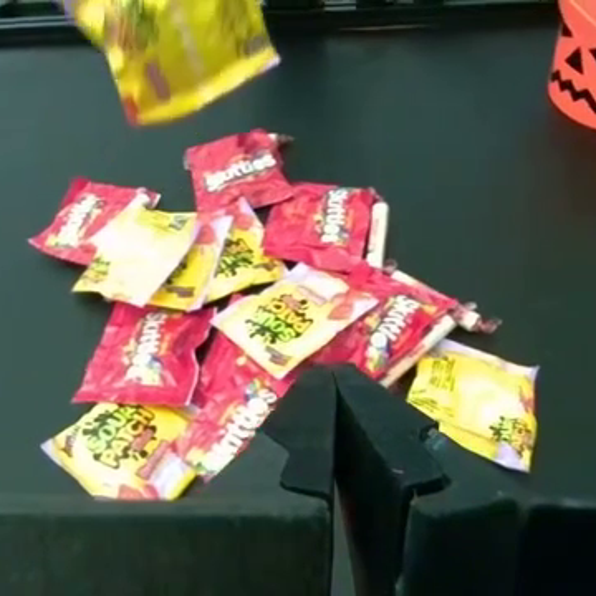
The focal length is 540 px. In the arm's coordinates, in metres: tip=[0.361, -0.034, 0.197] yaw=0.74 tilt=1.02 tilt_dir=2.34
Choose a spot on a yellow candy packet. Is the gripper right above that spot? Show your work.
Yellow candy packet: pixel (113, 449)
Going straight down, the gripper lands at: (323, 591)
Offset right in the image ≈ -0.113 m
Offset up in the image ≈ 0.068 m
Image right, in the arm's axes = (cos(yaw), sin(yaw)) = (cos(0.74), sin(0.74)) = (0.738, 0.674)
Image up, in the arm's axes = (-sin(yaw), cos(yaw)) = (-0.674, 0.738)
Move = offset right × image right + offset up × image up = -0.113 × (0.738, 0.674) + 0.068 × (-0.674, 0.738) = (-0.129, -0.026) m
New position = tip + move = (0.361, -0.034) + (-0.129, -0.026) = (0.232, -0.060) m
Distance to move = √((-0.129)² + (-0.026)²) = 0.132 m
Lined up (within 0.02 m)? 0.132 ≥ 0.02, so no
